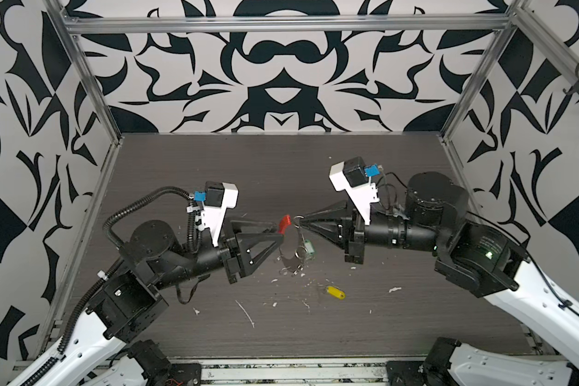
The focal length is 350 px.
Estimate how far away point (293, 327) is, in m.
0.826
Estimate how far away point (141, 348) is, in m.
0.668
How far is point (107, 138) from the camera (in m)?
1.248
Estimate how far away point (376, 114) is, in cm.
123.4
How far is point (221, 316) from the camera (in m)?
0.836
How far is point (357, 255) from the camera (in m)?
0.500
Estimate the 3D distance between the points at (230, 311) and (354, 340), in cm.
29.8
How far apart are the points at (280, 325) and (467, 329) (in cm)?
44.2
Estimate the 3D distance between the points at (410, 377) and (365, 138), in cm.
74.0
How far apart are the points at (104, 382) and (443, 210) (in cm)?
59.4
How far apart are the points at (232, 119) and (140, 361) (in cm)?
79.7
